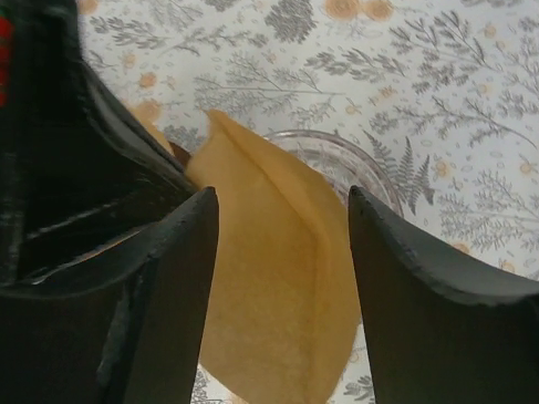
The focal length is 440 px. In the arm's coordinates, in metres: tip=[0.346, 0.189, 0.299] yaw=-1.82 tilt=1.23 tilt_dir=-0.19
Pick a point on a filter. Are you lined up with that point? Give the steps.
Filter: pixel (270, 282)
Going straight down, the gripper lands at: (301, 226)
Error right in the image ~ -0.014 m
Error up in the image ~ -0.025 m
Image right, in the arm's axes = (cos(yaw), sin(yaw)) = (cos(-1.82), sin(-1.82)) = (-0.247, -0.969)
Image up, in the arm's axes = (-sin(yaw), cos(yaw)) = (0.969, -0.247)
Move = error right * image right + error up * image up = -0.014 * (-0.247, -0.969) + (-0.025) * (0.969, -0.247) = (-0.021, 0.020) m
Goal = tip + move = (0.346, 0.189) + (-0.021, 0.020) = (0.325, 0.209) m
Length of the move = sqrt((-0.021)**2 + 0.020**2) = 0.029 m
Lined up (within 0.02 m)? 0.029 >= 0.02, so no
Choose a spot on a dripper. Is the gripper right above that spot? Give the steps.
Dripper: pixel (353, 166)
Going straight down, the gripper lands at: (301, 226)
Error right in the image ~ 0.026 m
Error up in the image ~ 0.095 m
Image right, in the arm's axes = (cos(yaw), sin(yaw)) = (cos(-1.82), sin(-1.82)) = (-0.247, -0.969)
Image up, in the arm's axes = (-sin(yaw), cos(yaw)) = (0.969, -0.247)
Move = error right * image right + error up * image up = 0.026 * (-0.247, -0.969) + 0.095 * (0.969, -0.247) = (0.086, -0.049) m
Goal = tip + move = (0.346, 0.189) + (0.086, -0.049) = (0.432, 0.140) m
Length of the move = sqrt(0.086**2 + (-0.049)**2) = 0.099 m
Lined up (within 0.02 m)? 0.099 >= 0.02, so no
